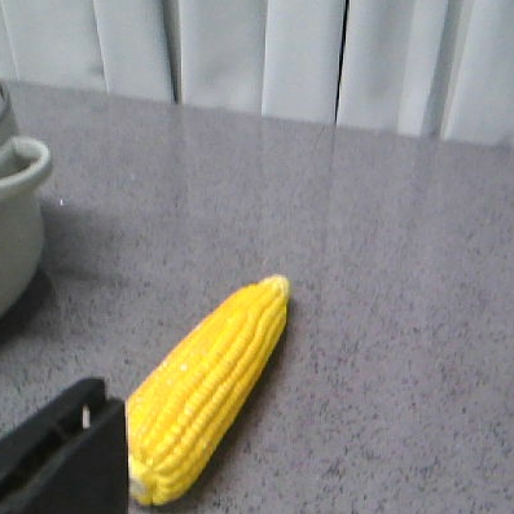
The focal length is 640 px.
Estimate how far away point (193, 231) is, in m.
0.537
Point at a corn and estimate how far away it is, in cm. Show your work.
Position in the image: (181, 411)
Opposite edges: (164, 360), (240, 407)
Span in pixels = sqrt((240 - 164)^2 + (407 - 360)^2) = 89 px
Actual span ≈ 4.8 cm
Distance = focal length * actual span / span in pixels = 640 * 4.8 / 89 = 34.5 cm
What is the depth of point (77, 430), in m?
0.097
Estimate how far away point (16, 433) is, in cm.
9.3
